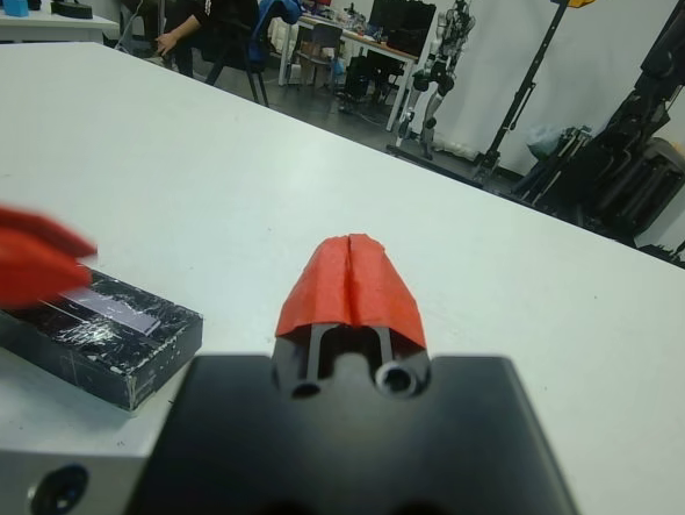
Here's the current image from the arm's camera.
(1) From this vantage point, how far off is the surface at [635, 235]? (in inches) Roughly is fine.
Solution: 89
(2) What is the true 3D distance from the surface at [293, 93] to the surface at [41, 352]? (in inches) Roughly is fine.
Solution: 142
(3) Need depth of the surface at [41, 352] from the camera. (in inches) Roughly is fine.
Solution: 7
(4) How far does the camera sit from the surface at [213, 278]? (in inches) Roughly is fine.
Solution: 10
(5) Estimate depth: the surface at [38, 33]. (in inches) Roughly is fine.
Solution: 32
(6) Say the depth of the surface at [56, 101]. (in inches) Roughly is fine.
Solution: 17
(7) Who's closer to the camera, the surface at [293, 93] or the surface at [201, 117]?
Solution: surface at [201, 117]
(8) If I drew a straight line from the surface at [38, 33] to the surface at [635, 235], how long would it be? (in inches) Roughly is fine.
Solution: 120
